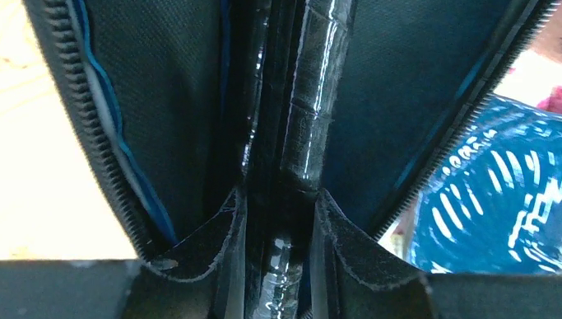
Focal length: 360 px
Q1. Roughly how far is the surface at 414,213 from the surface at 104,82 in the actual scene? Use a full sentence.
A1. The Euclidean distance from the surface at 414,213 to the surface at 104,82 measures 208 mm.

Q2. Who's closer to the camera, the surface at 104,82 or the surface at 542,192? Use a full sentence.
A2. From the camera's viewpoint, the closer of the surface at 104,82 and the surface at 542,192 is the surface at 104,82.

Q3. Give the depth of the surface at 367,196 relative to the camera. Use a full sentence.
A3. In camera coordinates, the surface at 367,196 has a depth of 147 mm.

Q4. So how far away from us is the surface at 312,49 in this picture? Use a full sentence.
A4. Relative to the camera, the surface at 312,49 sits at a depth of 107 mm.

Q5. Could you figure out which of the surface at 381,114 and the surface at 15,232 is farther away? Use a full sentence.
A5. Between the surface at 15,232 and the surface at 381,114, the one that lies farther from the camera is the surface at 15,232.

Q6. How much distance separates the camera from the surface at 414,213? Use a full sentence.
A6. The z-distance from the camera to the surface at 414,213 is 238 mm.

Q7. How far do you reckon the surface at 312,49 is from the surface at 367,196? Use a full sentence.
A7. Taking depth into account, the surface at 312,49 and the surface at 367,196 are 68 mm apart.

